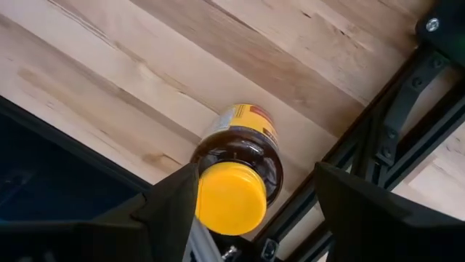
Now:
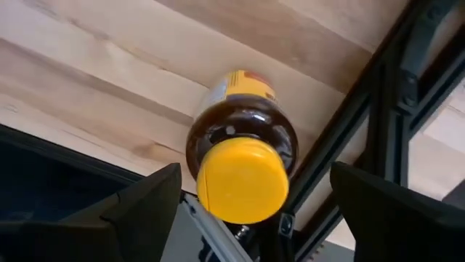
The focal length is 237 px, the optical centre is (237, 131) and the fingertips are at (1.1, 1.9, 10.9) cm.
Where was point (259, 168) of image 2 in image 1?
[245, 190]
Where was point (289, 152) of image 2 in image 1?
[274, 181]
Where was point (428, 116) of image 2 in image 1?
[409, 171]
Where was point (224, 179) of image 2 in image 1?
[215, 194]
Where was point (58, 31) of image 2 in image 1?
[103, 50]
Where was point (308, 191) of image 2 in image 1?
[295, 220]
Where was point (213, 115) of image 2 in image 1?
[217, 140]
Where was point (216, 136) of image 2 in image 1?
[216, 158]
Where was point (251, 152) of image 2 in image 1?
[241, 176]
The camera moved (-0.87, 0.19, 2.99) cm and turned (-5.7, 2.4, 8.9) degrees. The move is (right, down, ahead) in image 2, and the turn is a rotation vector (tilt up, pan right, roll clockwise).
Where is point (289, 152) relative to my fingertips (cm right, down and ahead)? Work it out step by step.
In image 1: (274, 181)
Lens distortion: small
Corrected for the turn = (274, 181) rotated by (5.7, -2.4, -8.9) degrees = (269, 151)
Disparity in x = 269 - 289 = -20 px
Pixels from centre = 269 - 237 = 32 px
Depth = (focal length * move right - pixels from centre * move ahead) / disparity = (237 * (-0.87) - 32 * 2.99) / (-20) = (-206.19 - 95.68) / (-20) = -301.87 / (-20) = 15.1 cm
Right of the camera = (x - centre x) * depth / focal length = (289 - 237) * 15.1 / 237 = 3.3 cm
Down from the camera = (y - centre y) * depth / focal length = (152 - 131) * 15.1 / 237 = 1.3 cm
Offset = (right, down, depth) - fingertips = (3.3, 1.3, 15.1) - (1.1, 1.9, 10.9) = (2.2, -0.6, 4.2) cm
If I closed now, would that point be between the fingertips? no
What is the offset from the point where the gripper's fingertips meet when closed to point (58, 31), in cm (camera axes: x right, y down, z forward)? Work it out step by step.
In image 1: (103, 50)
Lens distortion: small
Corrected for the turn = (103, 50) rotated by (5.7, -2.4, -8.9) degrees = (71, 44)
Disparity in x = 71 - 58 = 13 px
Pixels from centre = 71 - 237 = -166 px
Depth = (focal length * move right - pixels from centre * move ahead) / disparity = (237 * (-0.87) - (-166) * 2.99) / 13 = (-206.19 - (-496.34)) / 13 = 290.15 / 13 = 22.3 cm
Right of the camera ~ -17.1 cm
Down from the camera ~ -9.5 cm
Offset = (right, down, depth) - fingertips = (-17.1, -9.5, 22.3) - (1.1, 1.9, 10.9) = (-18.2, -11.4, 11.4) cm
If I closed now, would that point be between the fingertips? no
